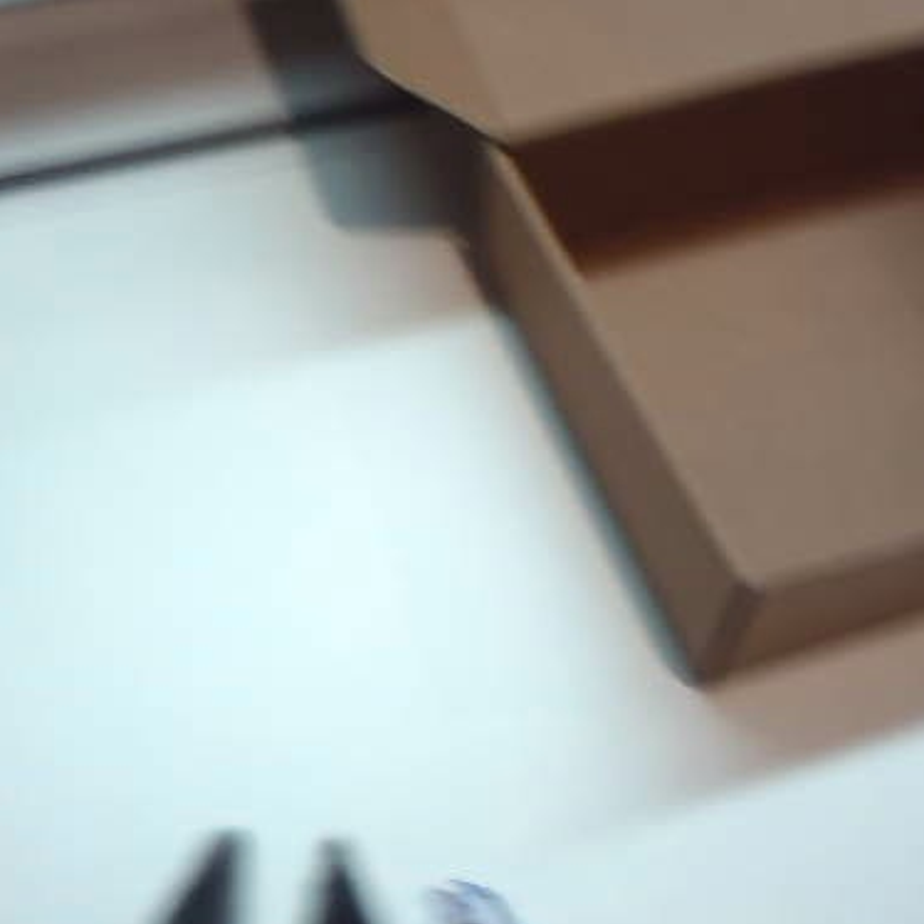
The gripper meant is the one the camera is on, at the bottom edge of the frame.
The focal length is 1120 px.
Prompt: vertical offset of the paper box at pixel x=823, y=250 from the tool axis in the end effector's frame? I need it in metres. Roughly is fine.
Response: It's 0.07 metres down.

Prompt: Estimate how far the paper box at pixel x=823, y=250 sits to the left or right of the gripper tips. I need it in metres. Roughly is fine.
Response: That's 0.17 metres to the right.

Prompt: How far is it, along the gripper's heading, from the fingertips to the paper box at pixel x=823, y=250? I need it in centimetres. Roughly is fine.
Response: Estimated 35 centimetres.

